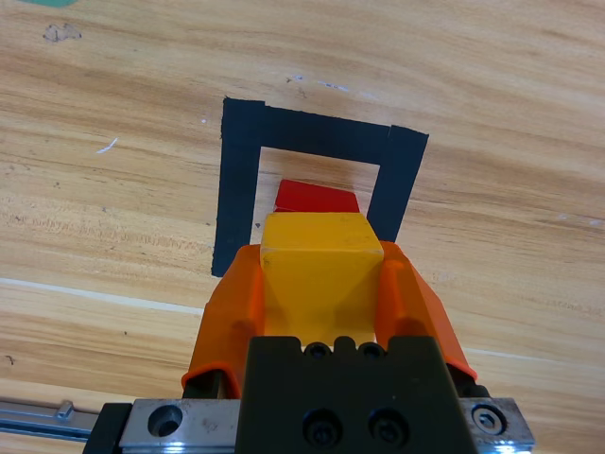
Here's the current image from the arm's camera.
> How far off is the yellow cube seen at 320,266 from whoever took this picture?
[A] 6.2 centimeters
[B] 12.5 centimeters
B
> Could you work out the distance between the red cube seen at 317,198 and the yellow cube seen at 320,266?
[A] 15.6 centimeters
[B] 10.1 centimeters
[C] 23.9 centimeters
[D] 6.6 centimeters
D
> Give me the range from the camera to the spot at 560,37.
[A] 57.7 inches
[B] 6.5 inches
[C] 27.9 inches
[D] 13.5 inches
B
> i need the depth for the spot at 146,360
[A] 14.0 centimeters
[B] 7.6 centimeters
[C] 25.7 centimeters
C
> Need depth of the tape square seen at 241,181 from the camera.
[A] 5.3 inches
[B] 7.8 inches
B
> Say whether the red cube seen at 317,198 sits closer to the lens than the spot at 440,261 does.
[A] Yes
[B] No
A
